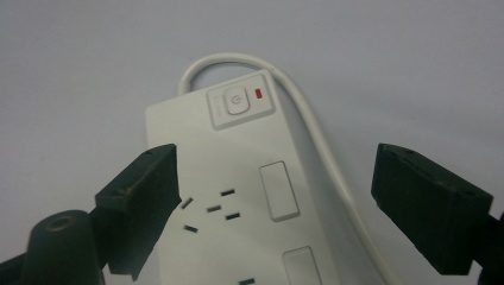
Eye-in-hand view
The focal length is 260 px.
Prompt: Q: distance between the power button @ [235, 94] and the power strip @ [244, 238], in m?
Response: ~0.081 m

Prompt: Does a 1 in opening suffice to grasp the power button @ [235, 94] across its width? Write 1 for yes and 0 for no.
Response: 1

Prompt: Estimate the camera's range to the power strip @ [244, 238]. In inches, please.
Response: ~5.0 in

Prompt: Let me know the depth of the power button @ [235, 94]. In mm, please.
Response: ~155 mm

